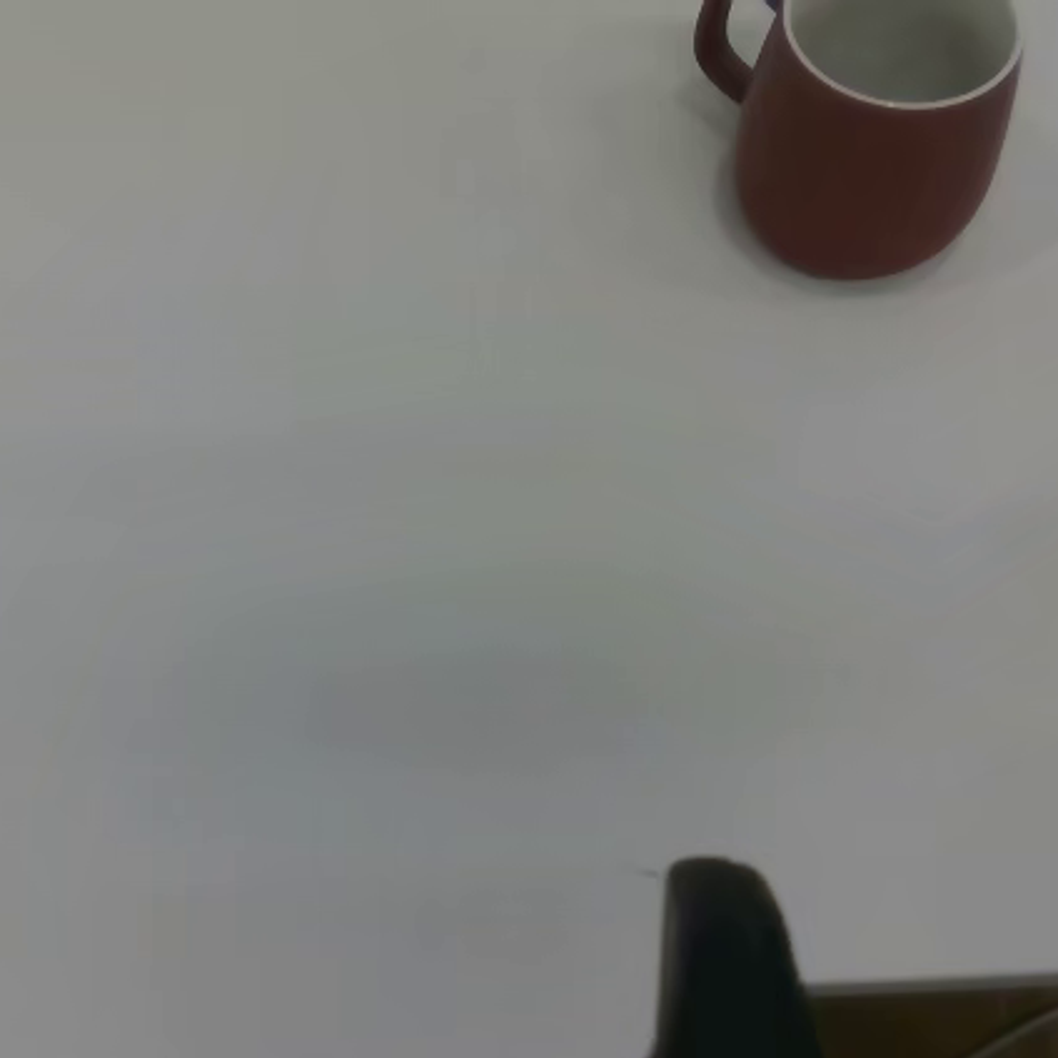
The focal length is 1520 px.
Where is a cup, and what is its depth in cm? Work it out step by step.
Pixel: (874, 126)
Endpoints: (737, 140), (1004, 140)
Span in the image = 1004 - 737 = 267 px
Actual span: about 9.2 cm
Depth = focal length * actual span / span in the image = 1520 * 9.2 / 267 = 52.4 cm
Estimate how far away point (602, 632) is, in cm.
51.4
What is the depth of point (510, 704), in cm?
50.3
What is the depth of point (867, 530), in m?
0.531
